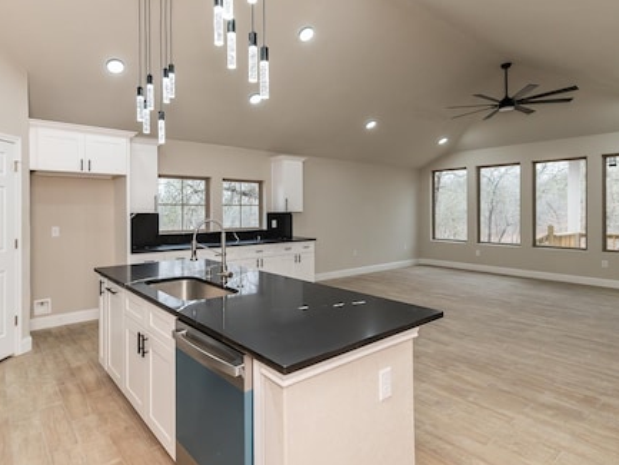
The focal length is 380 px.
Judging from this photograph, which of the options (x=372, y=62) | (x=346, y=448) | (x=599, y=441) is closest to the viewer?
(x=346, y=448)

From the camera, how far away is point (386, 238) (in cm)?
899

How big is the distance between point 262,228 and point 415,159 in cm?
427

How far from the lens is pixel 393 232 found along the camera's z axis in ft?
30.0

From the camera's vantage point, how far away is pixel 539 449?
97.7 inches

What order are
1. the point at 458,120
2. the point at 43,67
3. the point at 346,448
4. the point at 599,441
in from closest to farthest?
the point at 346,448 → the point at 599,441 → the point at 43,67 → the point at 458,120

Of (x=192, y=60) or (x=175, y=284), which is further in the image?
(x=192, y=60)

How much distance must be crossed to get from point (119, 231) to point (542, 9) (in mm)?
4713

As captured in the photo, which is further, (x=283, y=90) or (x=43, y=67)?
(x=283, y=90)

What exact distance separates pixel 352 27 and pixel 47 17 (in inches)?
119

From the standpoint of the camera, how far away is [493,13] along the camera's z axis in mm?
3380

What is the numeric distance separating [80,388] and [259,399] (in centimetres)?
230

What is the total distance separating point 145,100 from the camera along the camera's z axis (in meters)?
2.67

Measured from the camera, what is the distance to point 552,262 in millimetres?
7887

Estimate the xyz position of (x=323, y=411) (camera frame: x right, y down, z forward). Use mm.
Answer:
(41, 654, 1465)

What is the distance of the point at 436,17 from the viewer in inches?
171

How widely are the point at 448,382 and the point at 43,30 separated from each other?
4.60m

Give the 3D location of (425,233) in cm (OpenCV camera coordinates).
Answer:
(278, 0, 980)

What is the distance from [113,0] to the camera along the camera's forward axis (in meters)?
3.02

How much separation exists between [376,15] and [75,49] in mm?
3151

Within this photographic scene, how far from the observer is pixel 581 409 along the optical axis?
2.97 m

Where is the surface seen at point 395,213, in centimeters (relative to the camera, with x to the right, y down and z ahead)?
(193, -47, 917)

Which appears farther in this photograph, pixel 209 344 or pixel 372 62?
pixel 372 62
